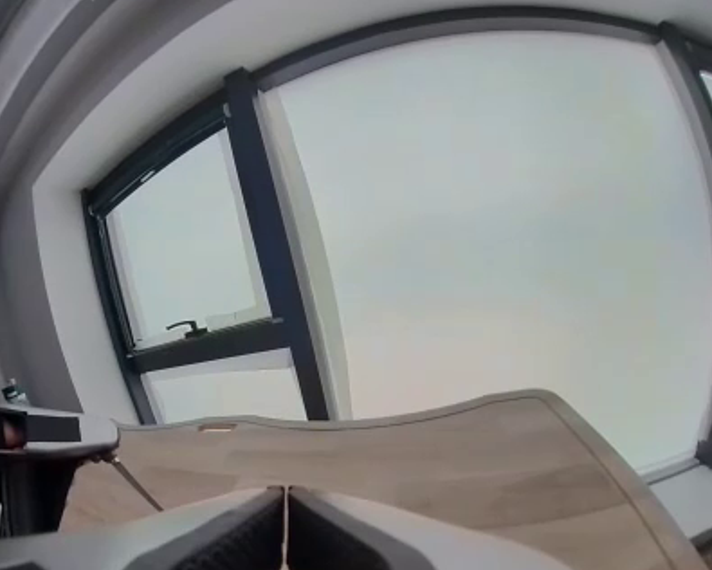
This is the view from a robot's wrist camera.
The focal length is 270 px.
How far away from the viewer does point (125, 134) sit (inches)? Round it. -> 32
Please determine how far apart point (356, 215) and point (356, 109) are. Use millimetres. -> 349
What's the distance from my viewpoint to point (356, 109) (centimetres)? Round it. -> 85
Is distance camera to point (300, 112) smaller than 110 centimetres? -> yes
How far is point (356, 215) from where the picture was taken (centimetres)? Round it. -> 86
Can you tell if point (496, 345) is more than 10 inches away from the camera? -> yes
